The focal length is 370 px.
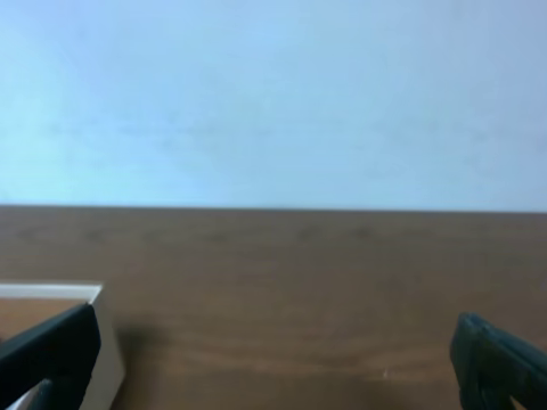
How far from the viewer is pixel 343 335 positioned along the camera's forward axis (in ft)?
1.26

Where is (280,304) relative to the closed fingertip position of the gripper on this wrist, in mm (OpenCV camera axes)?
(9, 81, 333)

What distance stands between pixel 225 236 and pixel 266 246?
0.234 ft

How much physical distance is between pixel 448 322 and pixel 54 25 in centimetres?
67.0

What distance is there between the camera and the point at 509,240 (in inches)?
21.51

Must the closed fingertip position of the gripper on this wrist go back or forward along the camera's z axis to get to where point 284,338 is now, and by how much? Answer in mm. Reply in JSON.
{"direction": "forward", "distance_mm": 285}

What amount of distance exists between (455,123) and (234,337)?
459 millimetres

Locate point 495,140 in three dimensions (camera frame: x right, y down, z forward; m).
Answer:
(0.350, -0.102, 0.581)

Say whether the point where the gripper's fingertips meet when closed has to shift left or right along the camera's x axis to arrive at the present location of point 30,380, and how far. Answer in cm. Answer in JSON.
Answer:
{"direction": "left", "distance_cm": 4.6}

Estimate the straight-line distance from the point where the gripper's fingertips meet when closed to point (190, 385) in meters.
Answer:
0.28

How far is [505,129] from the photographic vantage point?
57.2cm

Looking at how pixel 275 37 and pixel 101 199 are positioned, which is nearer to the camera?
pixel 275 37

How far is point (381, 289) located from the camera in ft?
1.47

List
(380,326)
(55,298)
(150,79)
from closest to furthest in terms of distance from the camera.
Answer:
(55,298), (380,326), (150,79)

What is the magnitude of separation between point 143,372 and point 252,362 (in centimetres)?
10.2

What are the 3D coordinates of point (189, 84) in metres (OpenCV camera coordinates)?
(-0.130, -0.186, 0.571)

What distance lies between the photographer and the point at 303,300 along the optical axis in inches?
17.06

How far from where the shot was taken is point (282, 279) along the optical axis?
47.1 cm

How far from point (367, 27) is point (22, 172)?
631mm

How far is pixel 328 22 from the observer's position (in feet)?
1.72

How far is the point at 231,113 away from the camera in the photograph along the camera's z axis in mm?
585

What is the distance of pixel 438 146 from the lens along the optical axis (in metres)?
0.59

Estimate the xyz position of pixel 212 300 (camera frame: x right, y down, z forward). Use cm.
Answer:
(-7.2, 11.2, 43.6)

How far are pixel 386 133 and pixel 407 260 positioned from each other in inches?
8.08

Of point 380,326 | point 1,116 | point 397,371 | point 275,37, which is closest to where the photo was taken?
point 397,371

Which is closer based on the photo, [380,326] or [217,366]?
[217,366]

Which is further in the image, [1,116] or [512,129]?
[1,116]
